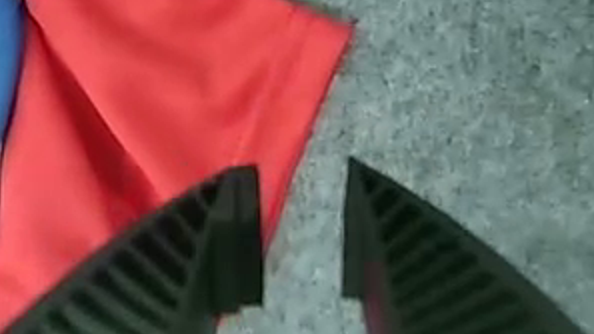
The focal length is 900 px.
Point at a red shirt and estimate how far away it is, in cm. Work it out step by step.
Location: (157, 99)
Opposite edges: (25, 51), (330, 78)
Size in pixels = √((330 - 25)² + (78 - 51)²) = 306 px
Real size ≈ 8.4 cm
Depth = focal length × real size / size in pixels = 900 × 8.4 / 306 = 24.7 cm
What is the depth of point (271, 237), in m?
0.261
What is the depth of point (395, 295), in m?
0.103
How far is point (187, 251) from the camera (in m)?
0.113
